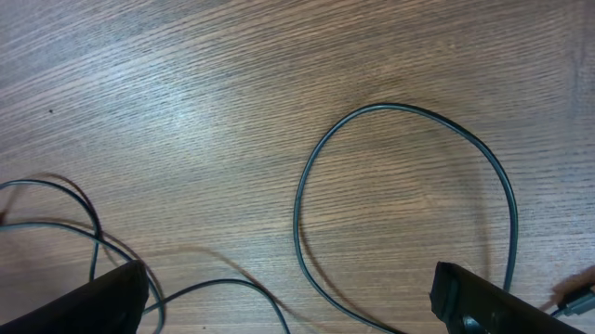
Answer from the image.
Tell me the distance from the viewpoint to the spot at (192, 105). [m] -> Roughly 0.20 metres
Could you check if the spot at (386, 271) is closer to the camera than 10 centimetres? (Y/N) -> N
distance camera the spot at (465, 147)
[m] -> Roughly 0.17 metres
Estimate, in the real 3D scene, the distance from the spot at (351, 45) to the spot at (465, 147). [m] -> Roughly 0.09 metres
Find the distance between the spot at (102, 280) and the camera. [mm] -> Roughly 75 millimetres
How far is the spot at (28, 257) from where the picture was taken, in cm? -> Roughly 28 centimetres
